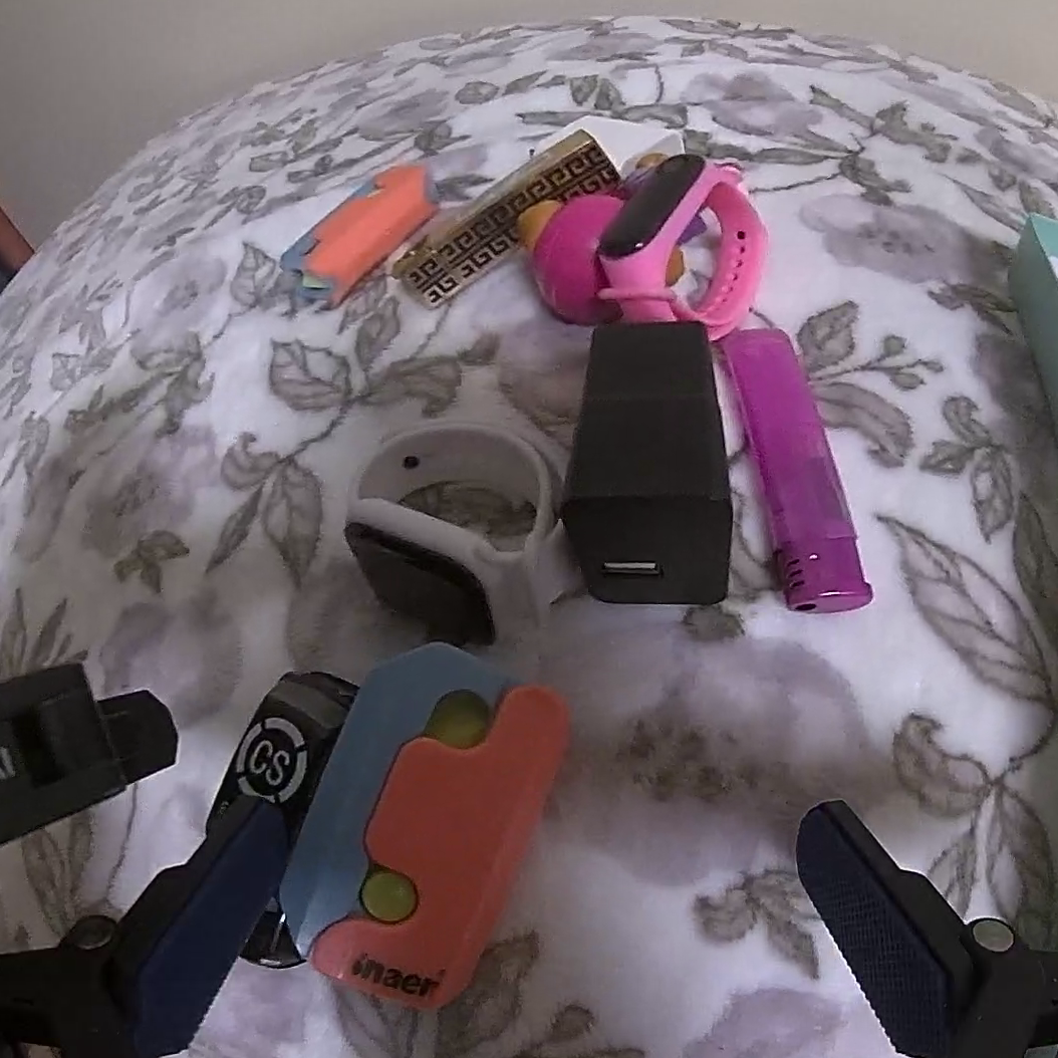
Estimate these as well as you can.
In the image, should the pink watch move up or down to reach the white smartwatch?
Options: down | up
down
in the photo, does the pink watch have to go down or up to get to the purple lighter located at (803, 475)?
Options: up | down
down
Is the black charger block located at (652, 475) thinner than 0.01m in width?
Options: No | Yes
No
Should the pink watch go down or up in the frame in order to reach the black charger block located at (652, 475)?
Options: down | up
down
